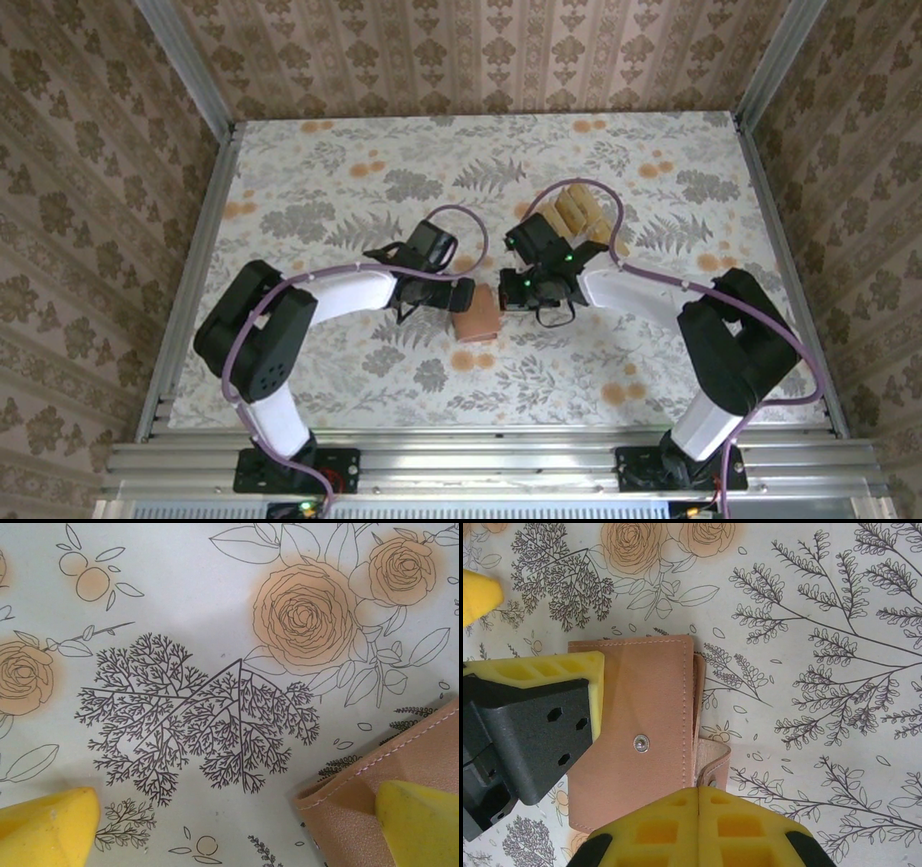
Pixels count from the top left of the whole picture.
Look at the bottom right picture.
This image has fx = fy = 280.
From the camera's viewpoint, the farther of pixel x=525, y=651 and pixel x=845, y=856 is pixel x=525, y=651.
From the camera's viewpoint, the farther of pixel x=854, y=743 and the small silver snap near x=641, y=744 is the small silver snap near x=641, y=744.
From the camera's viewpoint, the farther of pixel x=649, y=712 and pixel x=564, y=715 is pixel x=649, y=712.
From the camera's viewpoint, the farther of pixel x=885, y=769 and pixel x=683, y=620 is pixel x=683, y=620.
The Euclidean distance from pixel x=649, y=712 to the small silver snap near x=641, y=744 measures 0.016 meters.
